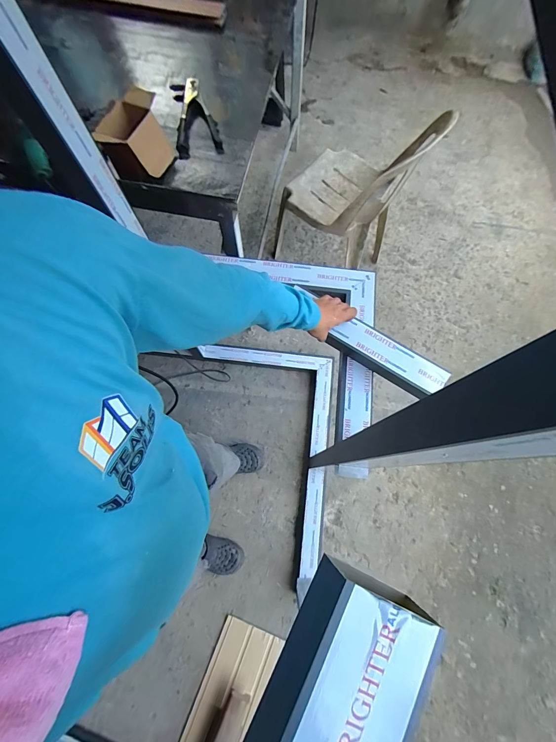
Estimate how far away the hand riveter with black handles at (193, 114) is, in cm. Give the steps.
Endpoints: (176, 84), (187, 159)
True size ≈ 21.2 cm
Apparent size = sqrt((187 - 176)^2 + (159 - 84)^2) = 76 px
Focal length ≈ 320 px
Distance from the camera = focal length * true size / apparent size = 320 * 21.2 / 76 = 89.3 cm
